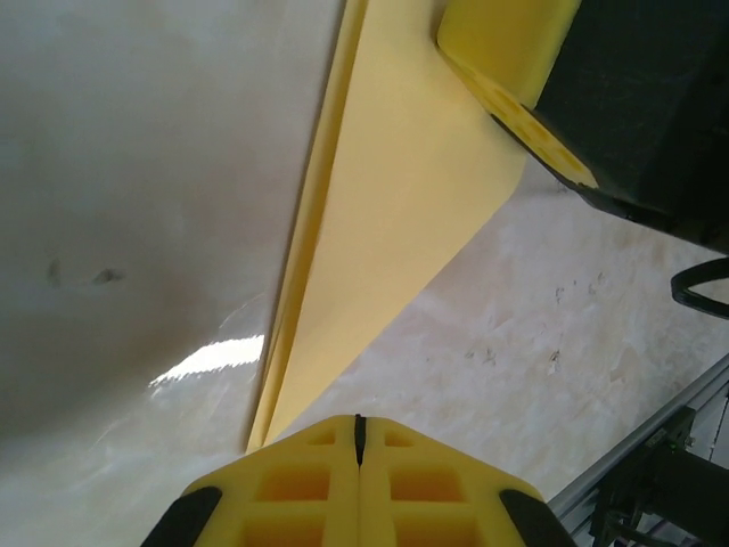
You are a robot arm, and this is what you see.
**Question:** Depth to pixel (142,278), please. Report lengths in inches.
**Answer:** 3.8 in.

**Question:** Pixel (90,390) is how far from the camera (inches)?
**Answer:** 3.8 in.

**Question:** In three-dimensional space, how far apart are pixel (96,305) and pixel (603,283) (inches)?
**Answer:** 9.9 in.

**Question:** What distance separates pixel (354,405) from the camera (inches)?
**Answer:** 5.8 in.

